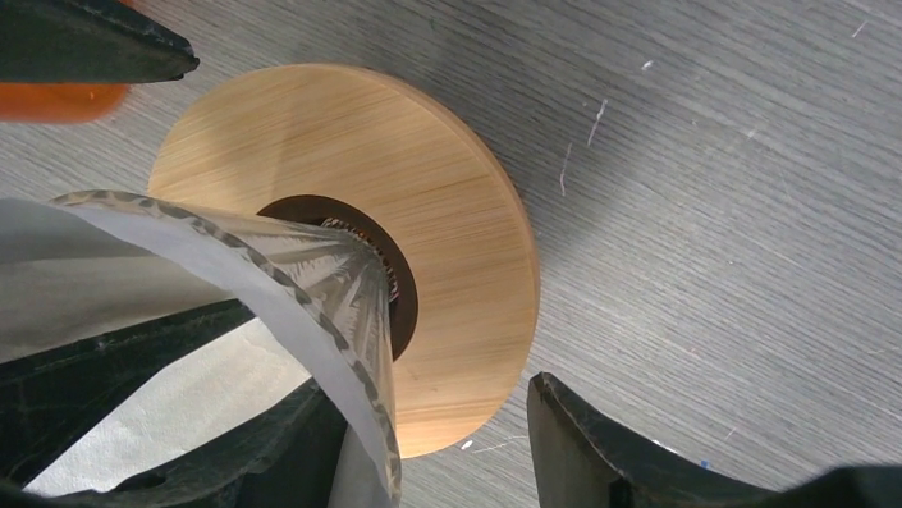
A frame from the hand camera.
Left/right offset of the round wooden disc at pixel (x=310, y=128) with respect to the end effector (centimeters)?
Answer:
3.1cm left
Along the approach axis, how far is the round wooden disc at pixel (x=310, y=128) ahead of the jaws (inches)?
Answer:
1.6in
